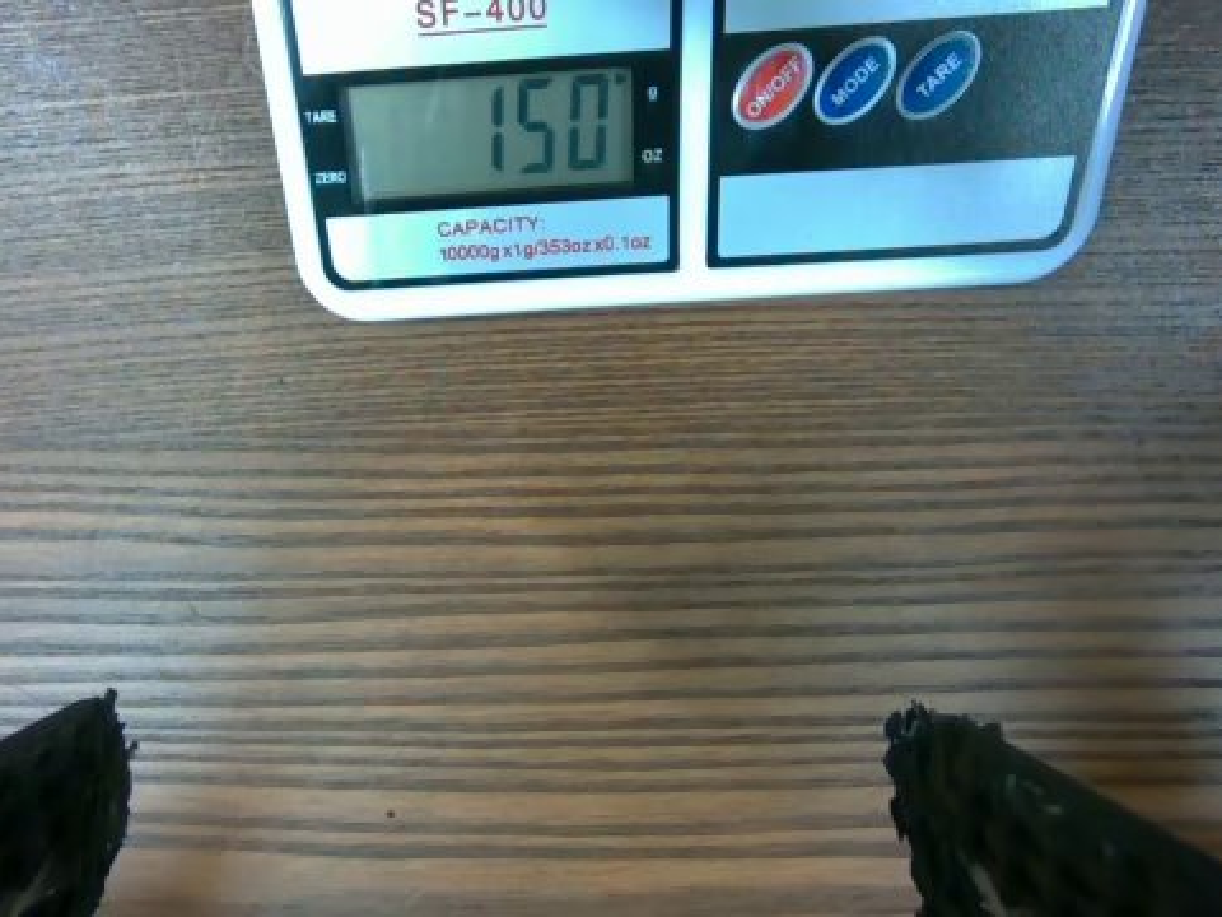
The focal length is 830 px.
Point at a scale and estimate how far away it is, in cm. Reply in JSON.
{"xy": [910, 205], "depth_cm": 15.3}
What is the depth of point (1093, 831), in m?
0.07
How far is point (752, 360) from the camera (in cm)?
18.0
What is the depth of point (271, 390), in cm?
18.5
